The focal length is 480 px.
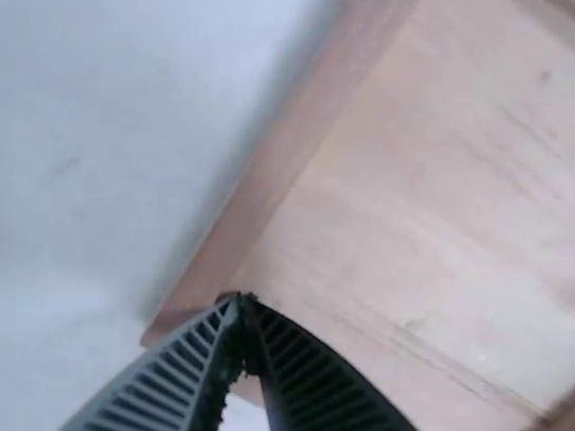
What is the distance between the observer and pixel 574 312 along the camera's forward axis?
0.12 metres

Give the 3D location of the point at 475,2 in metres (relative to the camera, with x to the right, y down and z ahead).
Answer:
(0.035, -0.040, 0.093)

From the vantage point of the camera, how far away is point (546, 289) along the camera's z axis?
0.383 ft

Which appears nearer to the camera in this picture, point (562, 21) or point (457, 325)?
point (562, 21)

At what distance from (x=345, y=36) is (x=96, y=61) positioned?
49 millimetres

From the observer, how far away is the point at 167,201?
0.342ft

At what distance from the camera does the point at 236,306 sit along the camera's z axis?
0.11m

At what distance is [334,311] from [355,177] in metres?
0.03

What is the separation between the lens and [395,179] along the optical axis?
4.13 inches

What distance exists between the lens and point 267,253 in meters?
0.11

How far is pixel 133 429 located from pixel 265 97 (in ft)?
0.22

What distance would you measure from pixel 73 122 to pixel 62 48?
14mm

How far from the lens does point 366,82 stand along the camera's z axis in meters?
0.10

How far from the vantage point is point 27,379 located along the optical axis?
12.0 centimetres

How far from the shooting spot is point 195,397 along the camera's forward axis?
0.09 meters

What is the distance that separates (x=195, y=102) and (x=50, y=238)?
4.5 cm

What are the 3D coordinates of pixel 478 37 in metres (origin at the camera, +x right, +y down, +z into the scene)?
(0.037, -0.034, 0.095)

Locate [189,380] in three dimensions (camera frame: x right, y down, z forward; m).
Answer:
(-0.019, 0.033, 0.094)

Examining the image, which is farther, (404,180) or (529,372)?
(529,372)

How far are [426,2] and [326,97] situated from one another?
0.082ft
